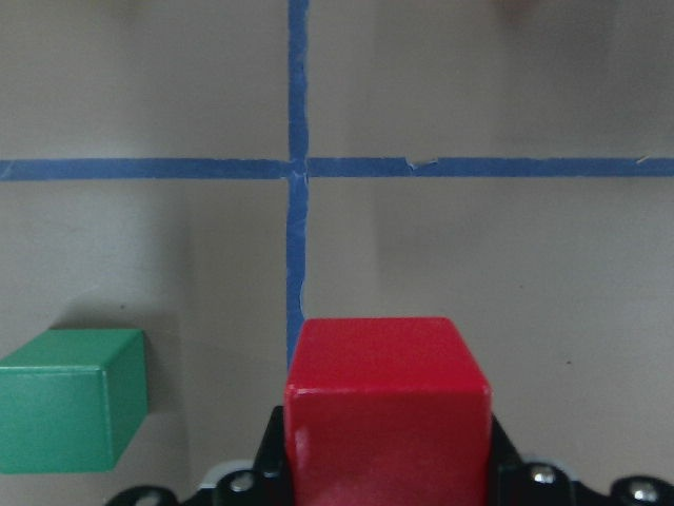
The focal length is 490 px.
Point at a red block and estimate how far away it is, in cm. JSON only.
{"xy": [390, 394], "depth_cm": 12.3}
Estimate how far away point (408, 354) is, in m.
0.140
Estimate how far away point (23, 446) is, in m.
0.207
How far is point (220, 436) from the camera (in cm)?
26.8
